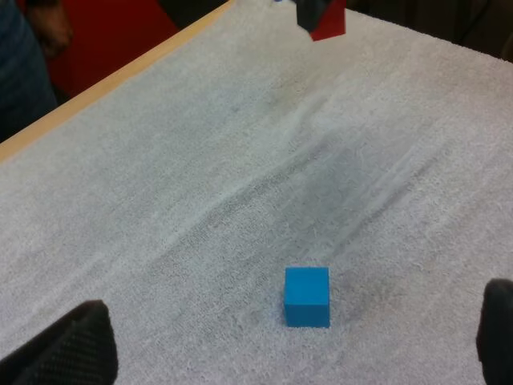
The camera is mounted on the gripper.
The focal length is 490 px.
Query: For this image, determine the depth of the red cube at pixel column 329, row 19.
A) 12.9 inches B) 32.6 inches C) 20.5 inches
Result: C)
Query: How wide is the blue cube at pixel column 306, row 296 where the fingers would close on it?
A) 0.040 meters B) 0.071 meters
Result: A)
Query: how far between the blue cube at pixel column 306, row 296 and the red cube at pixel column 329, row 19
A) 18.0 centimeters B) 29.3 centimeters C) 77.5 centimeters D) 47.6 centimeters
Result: B)
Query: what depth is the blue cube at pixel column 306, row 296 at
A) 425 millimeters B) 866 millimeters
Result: A)
